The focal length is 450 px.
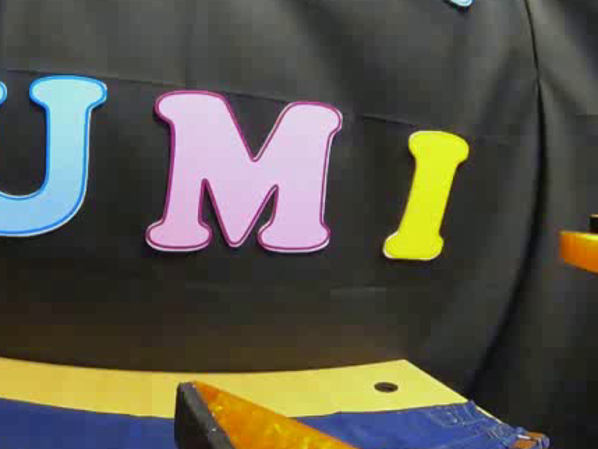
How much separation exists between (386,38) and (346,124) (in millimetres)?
247

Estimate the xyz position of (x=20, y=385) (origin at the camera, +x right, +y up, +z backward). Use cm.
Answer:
(-47.1, -35.6, -66.6)

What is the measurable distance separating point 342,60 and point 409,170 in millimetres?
285

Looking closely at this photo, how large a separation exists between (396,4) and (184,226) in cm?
71.9

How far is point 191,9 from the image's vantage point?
704 millimetres

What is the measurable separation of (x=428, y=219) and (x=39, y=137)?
0.81 m

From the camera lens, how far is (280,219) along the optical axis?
32.32 inches

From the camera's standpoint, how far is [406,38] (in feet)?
2.98

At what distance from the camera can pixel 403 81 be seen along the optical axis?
908mm

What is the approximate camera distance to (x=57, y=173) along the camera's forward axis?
645 mm

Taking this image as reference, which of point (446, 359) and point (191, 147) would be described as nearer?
point (191, 147)

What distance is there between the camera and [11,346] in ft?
2.37

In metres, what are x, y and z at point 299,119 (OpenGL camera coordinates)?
(0.008, 0.210, -0.804)

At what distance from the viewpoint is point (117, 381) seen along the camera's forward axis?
2.584ft

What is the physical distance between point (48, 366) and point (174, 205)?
46.1cm

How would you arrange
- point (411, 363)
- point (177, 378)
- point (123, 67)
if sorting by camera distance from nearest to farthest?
point (123, 67), point (177, 378), point (411, 363)

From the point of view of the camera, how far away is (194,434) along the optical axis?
0.12 meters

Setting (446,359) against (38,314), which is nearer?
(38,314)

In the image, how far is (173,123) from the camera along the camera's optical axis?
707mm

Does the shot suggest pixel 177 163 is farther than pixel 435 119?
No

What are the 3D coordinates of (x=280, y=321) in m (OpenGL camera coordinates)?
(-0.026, -0.217, -0.900)

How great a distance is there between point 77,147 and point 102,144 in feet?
0.14

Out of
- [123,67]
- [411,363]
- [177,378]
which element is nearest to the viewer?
[123,67]
